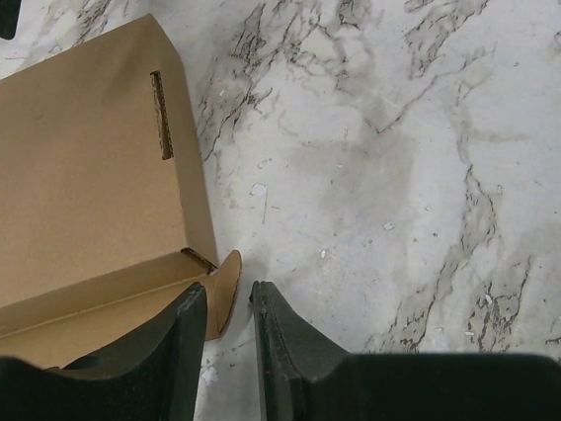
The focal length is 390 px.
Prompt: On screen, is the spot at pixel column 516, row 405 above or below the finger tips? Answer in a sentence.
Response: The spot at pixel column 516, row 405 appears below the finger tips in the image.

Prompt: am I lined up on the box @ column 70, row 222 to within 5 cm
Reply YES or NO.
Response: NO.

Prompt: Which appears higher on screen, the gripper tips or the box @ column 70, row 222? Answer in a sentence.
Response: The box @ column 70, row 222 is higher in the camera image.

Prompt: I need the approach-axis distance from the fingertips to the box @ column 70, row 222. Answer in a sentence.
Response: For the fingertips to be even with the box @ column 70, row 222, the arm must advance 0.027 m.

